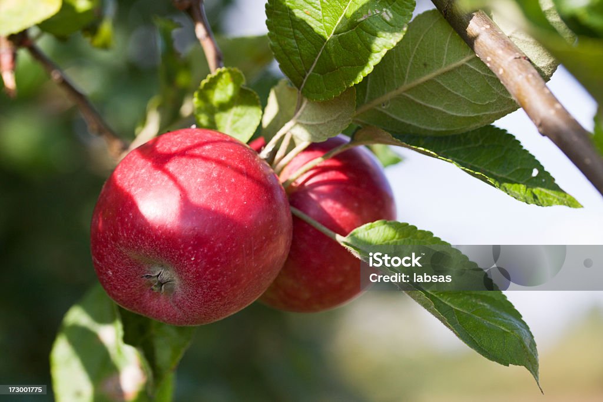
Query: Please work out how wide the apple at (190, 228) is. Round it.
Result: About 7 cm, judging by the image.
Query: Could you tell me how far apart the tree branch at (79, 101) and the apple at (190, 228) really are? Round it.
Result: Just about 14 cm.
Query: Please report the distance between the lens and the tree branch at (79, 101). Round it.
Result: 40 cm.
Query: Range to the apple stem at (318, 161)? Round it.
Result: That's 33 cm.
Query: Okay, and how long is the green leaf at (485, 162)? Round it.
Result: About 8 cm, I think.
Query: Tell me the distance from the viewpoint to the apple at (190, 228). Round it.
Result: I'd estimate 28 cm.
